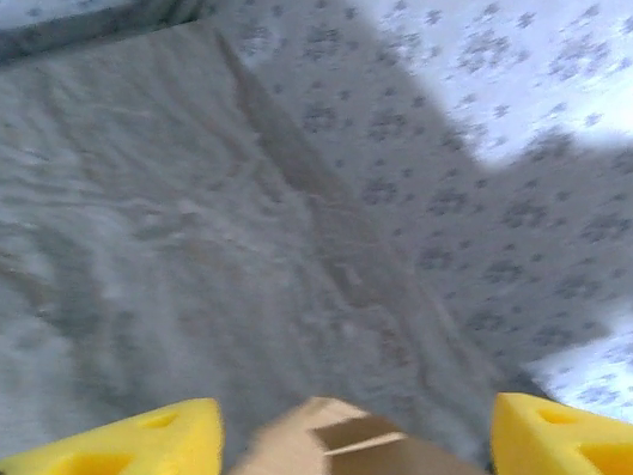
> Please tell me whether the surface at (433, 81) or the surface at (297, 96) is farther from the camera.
surface at (297, 96)
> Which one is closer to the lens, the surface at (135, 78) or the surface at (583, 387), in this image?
surface at (135, 78)
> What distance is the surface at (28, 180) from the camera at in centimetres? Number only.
35.4
